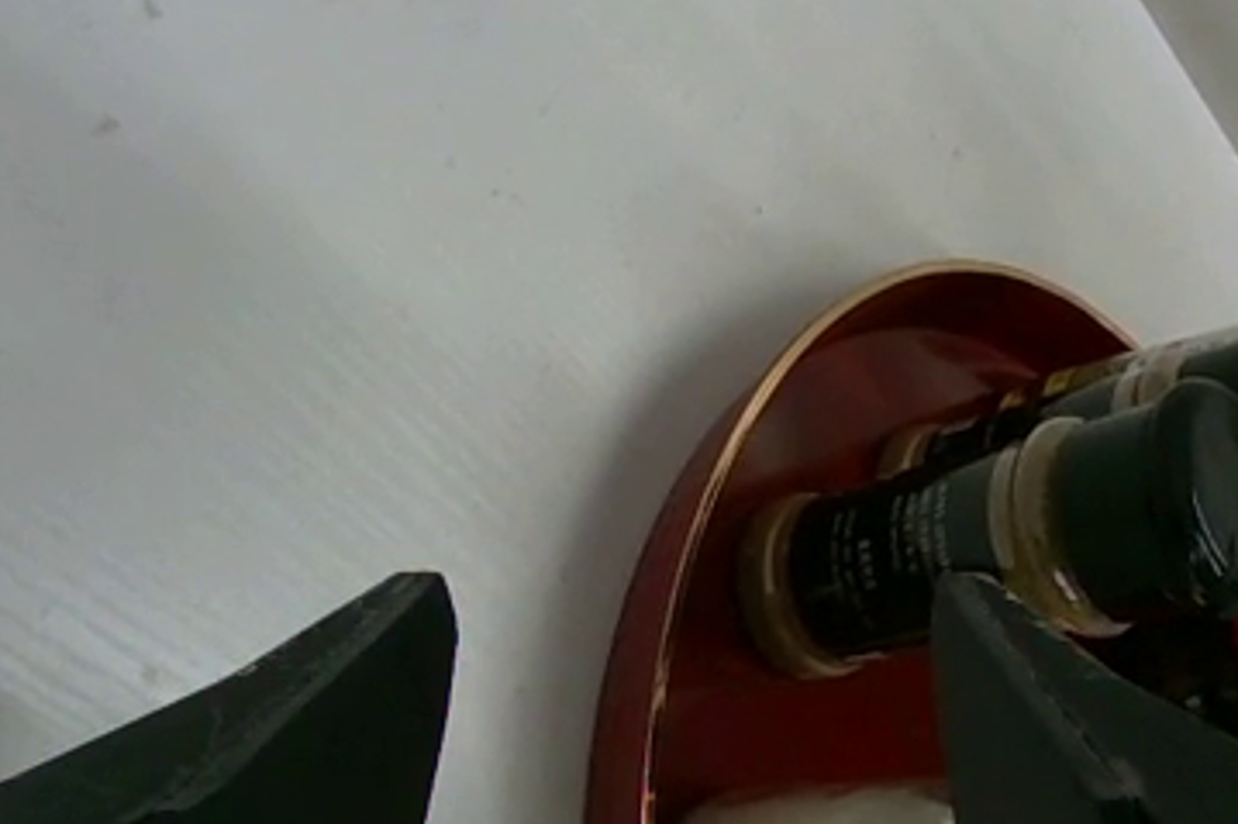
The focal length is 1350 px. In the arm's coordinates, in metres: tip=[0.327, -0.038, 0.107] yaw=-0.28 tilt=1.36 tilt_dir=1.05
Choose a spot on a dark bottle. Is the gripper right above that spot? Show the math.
Dark bottle: at (1143, 511)
Spot straight below the gripper: (263, 712)
Error right in the image ≈ 0.096 m
Error up in the image ≈ 0.032 m
Image right, in the arm's axes = (cos(yaw), sin(yaw)) = (cos(-0.28), sin(-0.28)) = (0.961, -0.276)
Image up, in the arm's axes = (-sin(yaw), cos(yaw)) = (0.276, 0.961)
Move = error right × image right + error up × image up = 0.096 × (0.961, -0.276) + 0.032 × (0.276, 0.961) = (0.101, 0.004) m
Goal = tip + move = (0.327, -0.038) + (0.101, 0.004) = (0.428, -0.034) m
Length of the move = √(0.101² + 0.004²) = 0.101 m
Lined up (within 0.02 m)? 0.101 ≥ 0.02, so no
